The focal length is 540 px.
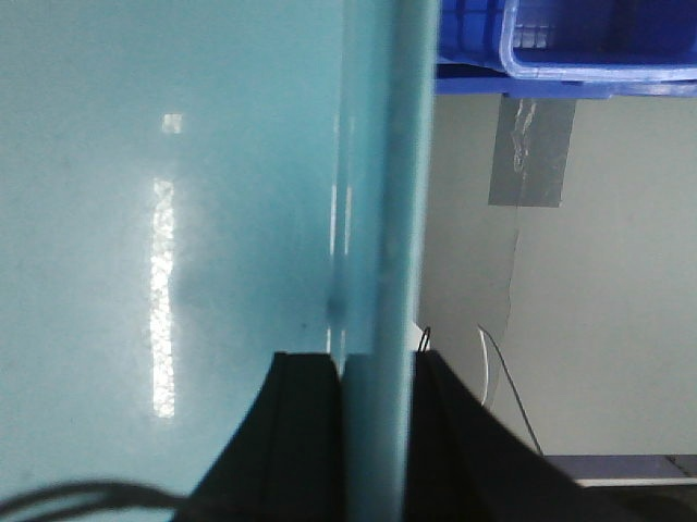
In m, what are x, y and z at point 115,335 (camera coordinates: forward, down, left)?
(0.167, 0.029, 0.071)

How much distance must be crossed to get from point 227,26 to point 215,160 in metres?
0.041

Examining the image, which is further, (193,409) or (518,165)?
(518,165)

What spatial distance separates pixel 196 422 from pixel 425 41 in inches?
5.80

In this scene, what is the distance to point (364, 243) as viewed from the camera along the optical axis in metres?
0.146

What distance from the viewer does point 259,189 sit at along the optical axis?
164 mm

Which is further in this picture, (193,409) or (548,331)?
(548,331)

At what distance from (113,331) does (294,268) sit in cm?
5.8

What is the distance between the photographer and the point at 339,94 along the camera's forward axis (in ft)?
0.565

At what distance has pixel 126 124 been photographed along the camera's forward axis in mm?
154

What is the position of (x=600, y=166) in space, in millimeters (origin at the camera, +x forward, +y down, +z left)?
(1032, -145, -481)

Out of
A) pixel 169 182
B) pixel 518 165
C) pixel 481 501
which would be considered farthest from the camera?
pixel 518 165

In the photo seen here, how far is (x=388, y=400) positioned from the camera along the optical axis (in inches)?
3.18

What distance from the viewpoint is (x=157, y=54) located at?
0.155 m

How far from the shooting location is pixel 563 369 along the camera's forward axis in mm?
1097

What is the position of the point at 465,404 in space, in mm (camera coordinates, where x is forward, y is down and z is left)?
(87, 26, -19)

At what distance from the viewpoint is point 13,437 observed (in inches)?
7.09

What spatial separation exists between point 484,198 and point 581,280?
0.279 meters

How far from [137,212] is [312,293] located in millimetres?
59

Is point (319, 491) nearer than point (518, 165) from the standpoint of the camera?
Yes

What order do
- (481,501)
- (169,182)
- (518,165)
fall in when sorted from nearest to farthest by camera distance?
(481,501) < (169,182) < (518,165)

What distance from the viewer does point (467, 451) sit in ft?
0.244

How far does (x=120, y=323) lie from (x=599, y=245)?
3.420 ft
